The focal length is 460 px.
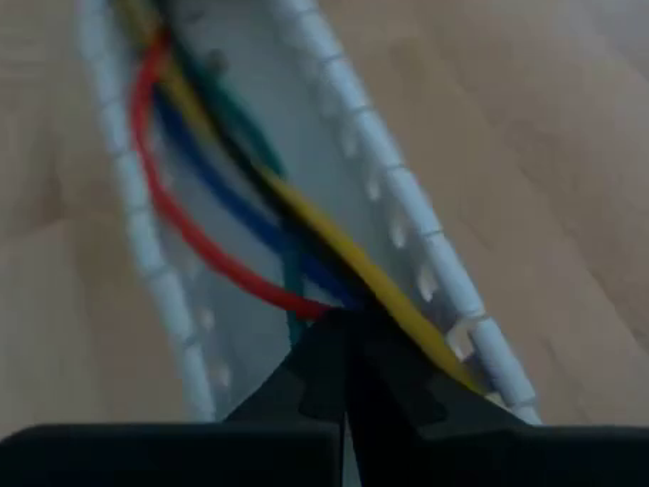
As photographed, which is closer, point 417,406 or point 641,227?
point 417,406

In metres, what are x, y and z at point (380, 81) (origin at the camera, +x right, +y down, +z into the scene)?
(0.018, -0.054, 0.155)

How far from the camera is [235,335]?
0.410 ft

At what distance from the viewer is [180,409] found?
0.396ft

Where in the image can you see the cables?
(239, 205)

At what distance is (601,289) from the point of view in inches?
4.66

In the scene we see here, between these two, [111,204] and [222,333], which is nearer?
[222,333]

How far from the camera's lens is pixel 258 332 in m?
0.12

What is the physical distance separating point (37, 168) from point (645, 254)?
0.622 ft

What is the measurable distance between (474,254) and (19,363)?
0.446ft

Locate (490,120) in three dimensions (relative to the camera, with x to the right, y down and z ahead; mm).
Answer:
(50, -37, 143)

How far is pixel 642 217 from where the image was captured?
0.407ft

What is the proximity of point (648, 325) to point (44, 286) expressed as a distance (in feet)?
0.55

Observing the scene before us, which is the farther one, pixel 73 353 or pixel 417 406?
pixel 73 353

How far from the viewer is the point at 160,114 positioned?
0.467ft

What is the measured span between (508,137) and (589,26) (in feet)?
0.16

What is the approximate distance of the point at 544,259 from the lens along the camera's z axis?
124 mm

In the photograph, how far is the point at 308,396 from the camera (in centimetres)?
6.5
